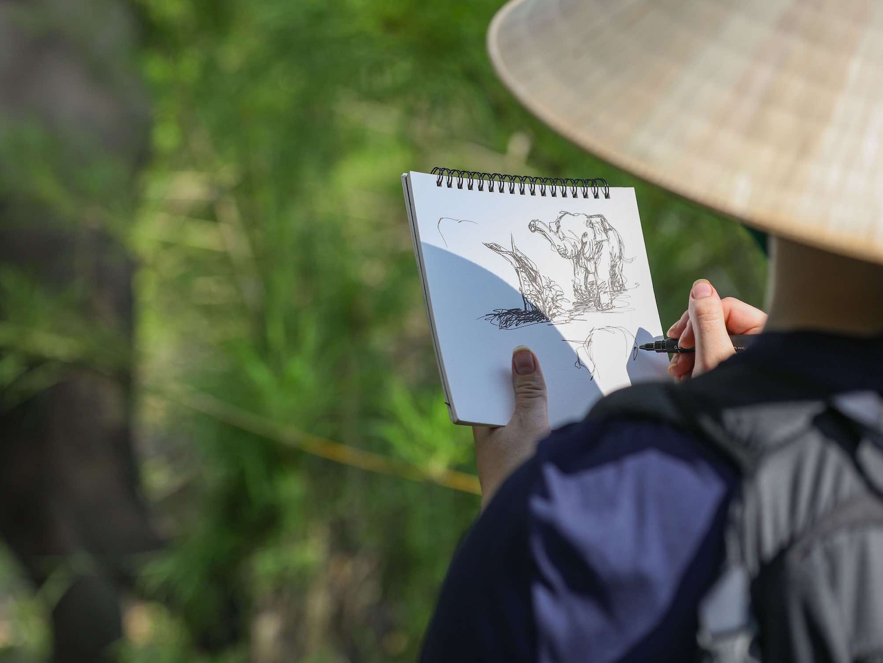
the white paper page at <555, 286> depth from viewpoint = 116.3cm.
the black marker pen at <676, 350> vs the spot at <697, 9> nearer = The spot at <697, 9>.
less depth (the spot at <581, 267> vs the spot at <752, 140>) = The spot at <752, 140>.
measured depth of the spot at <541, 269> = 116.3cm.
